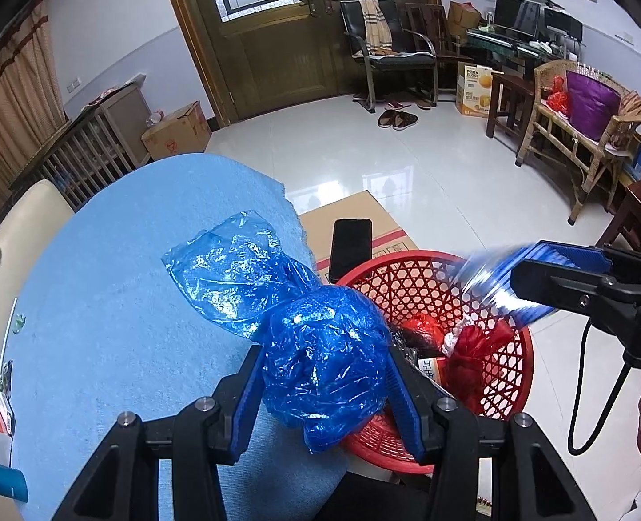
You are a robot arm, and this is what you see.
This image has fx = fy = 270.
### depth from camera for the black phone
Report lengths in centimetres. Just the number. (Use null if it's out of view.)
48.6

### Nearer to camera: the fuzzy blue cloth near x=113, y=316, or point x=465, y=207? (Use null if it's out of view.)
fuzzy blue cloth near x=113, y=316

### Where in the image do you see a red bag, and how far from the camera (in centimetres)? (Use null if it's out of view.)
x=477, y=342, 26.3 centimeters

